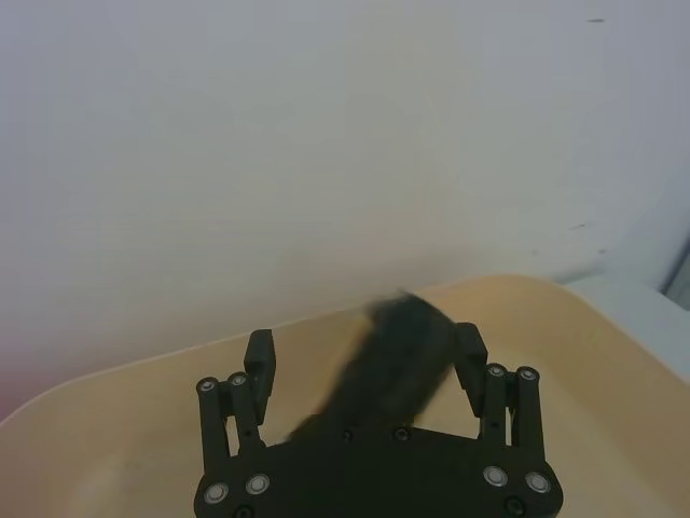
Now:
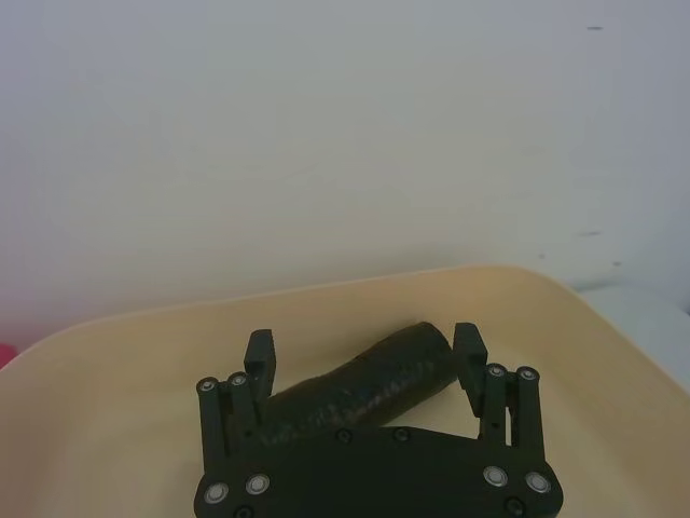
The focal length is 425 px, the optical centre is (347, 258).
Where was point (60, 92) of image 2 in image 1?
[0, 121]
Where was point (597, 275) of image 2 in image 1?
[586, 267]
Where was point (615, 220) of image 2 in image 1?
[607, 215]
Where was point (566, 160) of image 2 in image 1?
[569, 161]
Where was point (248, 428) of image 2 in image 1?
on the gripper
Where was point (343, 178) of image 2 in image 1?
[345, 197]
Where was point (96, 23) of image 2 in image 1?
[41, 33]
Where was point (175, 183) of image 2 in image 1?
[153, 218]
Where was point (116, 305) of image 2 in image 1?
[91, 356]
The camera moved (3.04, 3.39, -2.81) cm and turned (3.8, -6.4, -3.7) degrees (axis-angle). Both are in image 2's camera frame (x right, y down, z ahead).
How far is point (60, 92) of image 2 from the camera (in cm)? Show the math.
Same point in image 1: (0, 121)
Lens distortion: small
Corrected for the turn = (0, 121) rotated by (-3.8, 6.4, 3.7) degrees = (86, 142)
Disparity in y = 142 − 92 = 50 px
Pixels from centre = 142 − 258 = -116 px
Depth = (focal length × move down − pixels from centre × move ahead) / disparity = (425 × 3.39 − (-116) × (-2.81)) / 50 = (1440.75 − 325.96) / 50 = 1114.79 / 50 = 22.3 cm
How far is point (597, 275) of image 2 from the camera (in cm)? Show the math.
Same point in image 1: (586, 267)
Lens distortion: small
Corrected for the turn = (586, 267) rotated by (-3.8, 6.4, 3.7) degrees = (652, 315)
Disparity in x = 652 − 597 = 55 px
Pixels from centre = 652 − 347 = 305 px
Depth = (focal length × move right − pixels from centre × move ahead) / disparity = (425 × 3.04 − 305 × (-2.81)) / 55 = (1292 − (-857.05)) / 55 = 2149.05 / 55 = 39.1 cm
